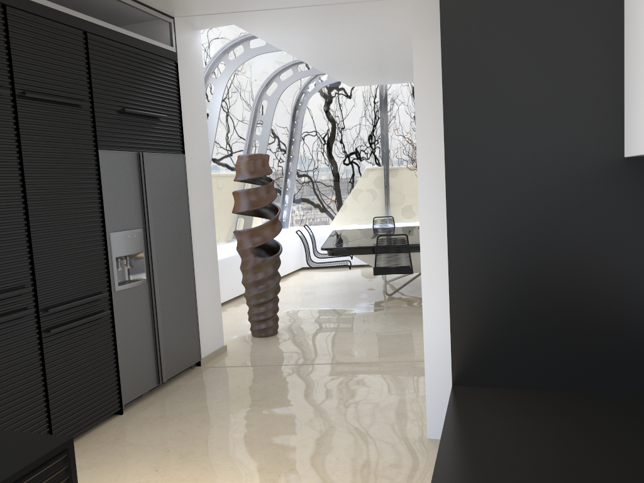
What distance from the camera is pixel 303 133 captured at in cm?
973

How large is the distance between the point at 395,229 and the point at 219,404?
4.95m

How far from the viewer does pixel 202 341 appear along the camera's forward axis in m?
4.84

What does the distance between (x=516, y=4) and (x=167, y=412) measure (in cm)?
333

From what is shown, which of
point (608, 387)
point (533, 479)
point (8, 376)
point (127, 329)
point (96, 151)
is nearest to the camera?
point (533, 479)

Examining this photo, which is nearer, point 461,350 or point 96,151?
point 461,350

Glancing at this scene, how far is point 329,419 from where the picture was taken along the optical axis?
3.57 metres

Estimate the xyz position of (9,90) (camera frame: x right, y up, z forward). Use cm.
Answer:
(-167, 81, 299)

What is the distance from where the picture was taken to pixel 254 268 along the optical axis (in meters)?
5.45

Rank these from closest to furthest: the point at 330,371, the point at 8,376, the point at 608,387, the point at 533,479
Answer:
the point at 533,479 < the point at 608,387 < the point at 8,376 < the point at 330,371

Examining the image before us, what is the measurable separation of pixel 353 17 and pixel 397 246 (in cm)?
245

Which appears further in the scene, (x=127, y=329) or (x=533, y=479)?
(x=127, y=329)

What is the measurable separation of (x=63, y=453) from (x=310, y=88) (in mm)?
8396

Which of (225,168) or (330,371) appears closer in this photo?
(330,371)

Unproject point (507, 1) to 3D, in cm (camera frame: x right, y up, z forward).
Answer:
(52, 67, 155)

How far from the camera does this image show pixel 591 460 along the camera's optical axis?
123 cm

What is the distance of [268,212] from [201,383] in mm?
2044

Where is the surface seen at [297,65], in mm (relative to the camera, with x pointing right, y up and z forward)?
(-344, 2494, 7914)

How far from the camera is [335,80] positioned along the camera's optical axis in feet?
27.9

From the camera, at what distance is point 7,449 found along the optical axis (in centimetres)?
145

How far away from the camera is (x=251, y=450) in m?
3.20

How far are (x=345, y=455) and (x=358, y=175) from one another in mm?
7292

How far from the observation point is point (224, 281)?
7.22 m
